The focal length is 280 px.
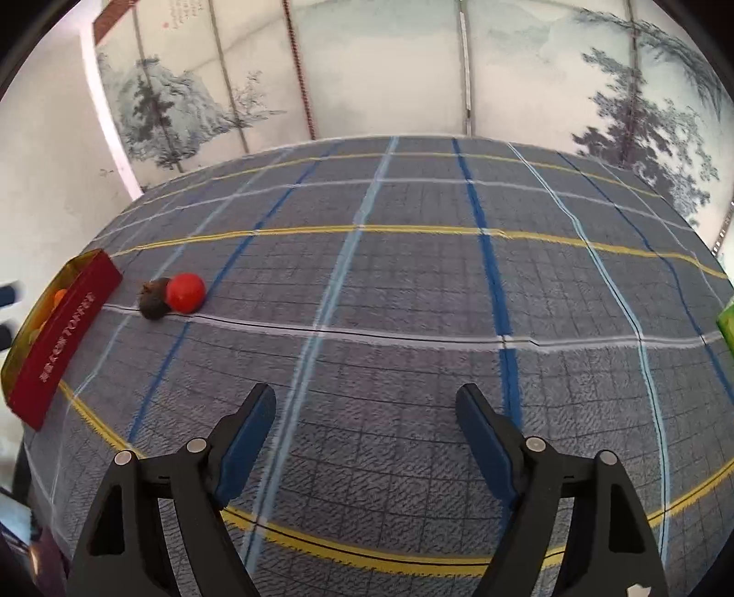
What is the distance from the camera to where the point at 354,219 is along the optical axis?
9.52 inches

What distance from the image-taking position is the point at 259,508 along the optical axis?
97 mm

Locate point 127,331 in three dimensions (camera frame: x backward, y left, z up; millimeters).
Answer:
(-188, 214, -17)

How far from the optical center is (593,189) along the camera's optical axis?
265mm

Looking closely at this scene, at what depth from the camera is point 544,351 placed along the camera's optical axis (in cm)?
13.0

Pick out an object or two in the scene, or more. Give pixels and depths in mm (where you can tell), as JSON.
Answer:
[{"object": "red box", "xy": [68, 331]}, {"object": "painted screen", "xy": [367, 68], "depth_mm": 589}]

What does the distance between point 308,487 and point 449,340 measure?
0.331 feet

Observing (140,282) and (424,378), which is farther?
(140,282)

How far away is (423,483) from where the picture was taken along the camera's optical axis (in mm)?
99

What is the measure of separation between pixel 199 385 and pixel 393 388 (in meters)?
0.11

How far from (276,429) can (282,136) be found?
1072mm

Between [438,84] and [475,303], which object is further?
[438,84]

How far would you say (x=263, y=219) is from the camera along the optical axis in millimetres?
273

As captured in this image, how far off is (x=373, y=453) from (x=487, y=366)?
2.75 inches

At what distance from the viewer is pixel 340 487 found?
0.10 meters

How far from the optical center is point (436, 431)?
114 millimetres

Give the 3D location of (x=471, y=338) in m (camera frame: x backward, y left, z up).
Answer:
(-0.144, -0.057, -0.014)

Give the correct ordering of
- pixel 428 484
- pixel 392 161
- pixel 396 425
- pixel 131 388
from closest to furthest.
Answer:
1. pixel 428 484
2. pixel 396 425
3. pixel 131 388
4. pixel 392 161
